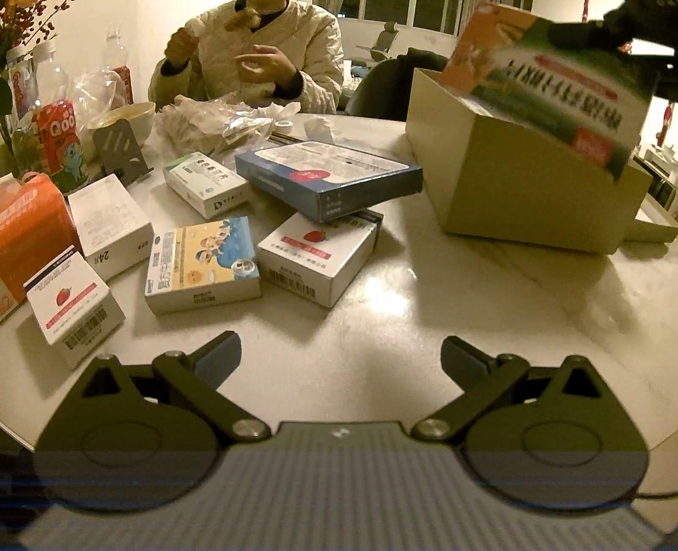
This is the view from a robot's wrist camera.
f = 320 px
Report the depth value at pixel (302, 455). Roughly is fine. Approximately 5 centimeters.
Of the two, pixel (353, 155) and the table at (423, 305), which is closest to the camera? It looks like the table at (423, 305) is nearer.
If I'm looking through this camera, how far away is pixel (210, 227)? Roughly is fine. Pixel (210, 227) sits about 22 centimeters away.
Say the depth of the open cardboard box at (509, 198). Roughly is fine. Approximately 24 centimeters.
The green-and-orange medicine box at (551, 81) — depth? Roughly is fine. Roughly 13 centimeters.
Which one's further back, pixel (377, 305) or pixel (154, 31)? Pixel (154, 31) is more distant.
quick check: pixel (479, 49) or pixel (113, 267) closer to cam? Going with pixel (479, 49).
